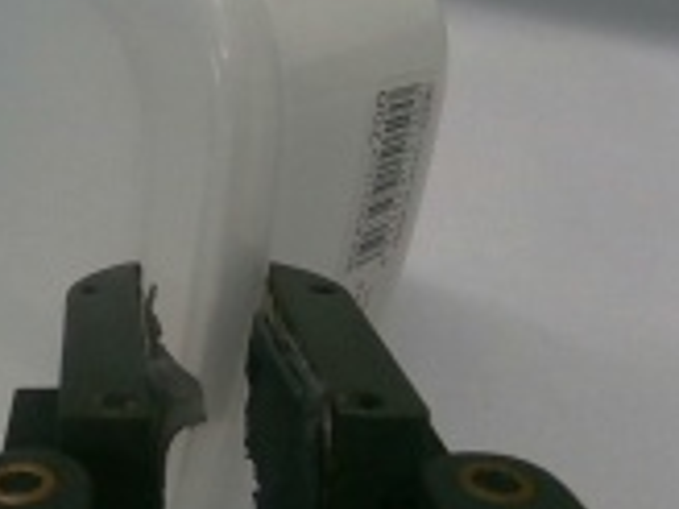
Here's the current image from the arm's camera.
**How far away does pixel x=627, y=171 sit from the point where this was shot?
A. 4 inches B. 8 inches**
B

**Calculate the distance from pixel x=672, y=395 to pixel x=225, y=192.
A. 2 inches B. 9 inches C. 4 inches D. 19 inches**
C

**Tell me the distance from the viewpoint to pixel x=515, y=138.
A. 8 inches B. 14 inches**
A

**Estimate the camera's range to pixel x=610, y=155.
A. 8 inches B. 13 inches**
A

